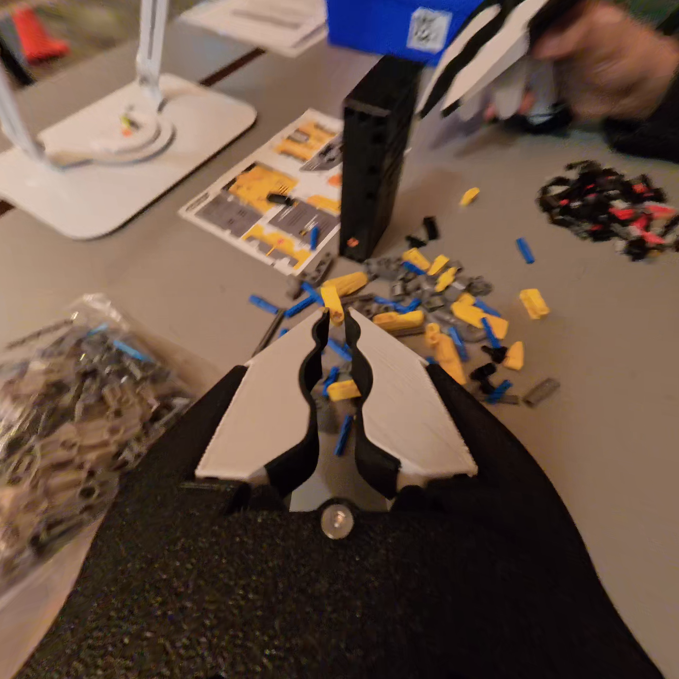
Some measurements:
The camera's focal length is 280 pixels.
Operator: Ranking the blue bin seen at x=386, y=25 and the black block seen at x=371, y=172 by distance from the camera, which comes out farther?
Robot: The blue bin
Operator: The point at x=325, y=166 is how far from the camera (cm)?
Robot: 27.8 centimetres
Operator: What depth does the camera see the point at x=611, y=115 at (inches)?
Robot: 10.8 inches
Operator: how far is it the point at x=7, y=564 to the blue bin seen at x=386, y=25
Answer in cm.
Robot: 55.4 centimetres
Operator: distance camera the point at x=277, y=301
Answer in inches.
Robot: 8.3 inches
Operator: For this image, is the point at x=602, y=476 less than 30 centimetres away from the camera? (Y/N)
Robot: Y
